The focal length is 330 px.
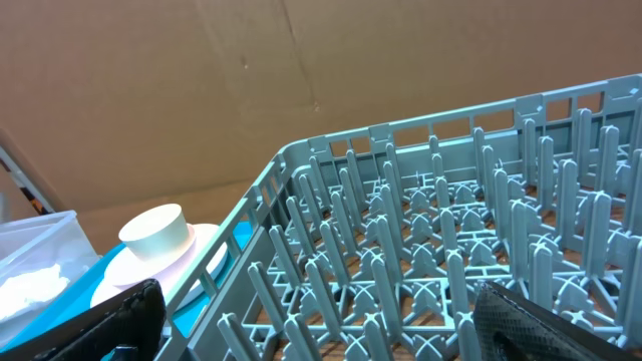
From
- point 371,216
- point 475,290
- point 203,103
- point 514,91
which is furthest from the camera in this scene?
point 203,103

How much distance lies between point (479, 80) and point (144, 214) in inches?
20.84

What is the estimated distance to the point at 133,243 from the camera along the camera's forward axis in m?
0.378

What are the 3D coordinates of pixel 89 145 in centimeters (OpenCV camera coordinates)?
(-55.2, -8.0, 78.0)

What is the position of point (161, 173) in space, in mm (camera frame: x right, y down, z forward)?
(-369, -12, 762)

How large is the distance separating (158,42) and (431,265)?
604 mm

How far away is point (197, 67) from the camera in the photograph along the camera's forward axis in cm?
60.9

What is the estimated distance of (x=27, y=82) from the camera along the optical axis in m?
0.731

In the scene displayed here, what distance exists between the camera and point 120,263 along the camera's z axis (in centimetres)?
41.6

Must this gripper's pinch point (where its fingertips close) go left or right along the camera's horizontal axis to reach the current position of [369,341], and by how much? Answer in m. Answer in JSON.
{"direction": "right", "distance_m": 0.031}

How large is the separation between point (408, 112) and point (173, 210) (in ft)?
1.318

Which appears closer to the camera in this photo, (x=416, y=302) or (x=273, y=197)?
(x=416, y=302)

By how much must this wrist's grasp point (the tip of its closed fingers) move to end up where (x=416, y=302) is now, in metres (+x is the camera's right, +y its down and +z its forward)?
(0.086, 0.073, 0.188)

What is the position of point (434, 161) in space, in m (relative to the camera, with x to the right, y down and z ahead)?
(0.136, -0.020, 0.380)

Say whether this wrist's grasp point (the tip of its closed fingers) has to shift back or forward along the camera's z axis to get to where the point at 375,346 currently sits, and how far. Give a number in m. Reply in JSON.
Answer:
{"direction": "forward", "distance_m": 0.100}

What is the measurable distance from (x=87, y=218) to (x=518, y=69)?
3.212ft

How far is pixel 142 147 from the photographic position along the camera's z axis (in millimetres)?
739

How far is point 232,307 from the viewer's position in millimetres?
311

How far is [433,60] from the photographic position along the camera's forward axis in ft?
1.677

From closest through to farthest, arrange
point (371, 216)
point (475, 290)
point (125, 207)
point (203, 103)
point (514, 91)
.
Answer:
point (475, 290), point (371, 216), point (514, 91), point (203, 103), point (125, 207)

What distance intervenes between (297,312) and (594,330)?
9.34 inches

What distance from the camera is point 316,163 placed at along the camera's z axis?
475mm

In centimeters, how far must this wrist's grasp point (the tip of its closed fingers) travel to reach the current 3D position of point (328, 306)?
19.0

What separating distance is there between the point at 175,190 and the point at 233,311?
1.777 feet

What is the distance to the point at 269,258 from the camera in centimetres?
38.9

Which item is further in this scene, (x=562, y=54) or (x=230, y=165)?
(x=230, y=165)
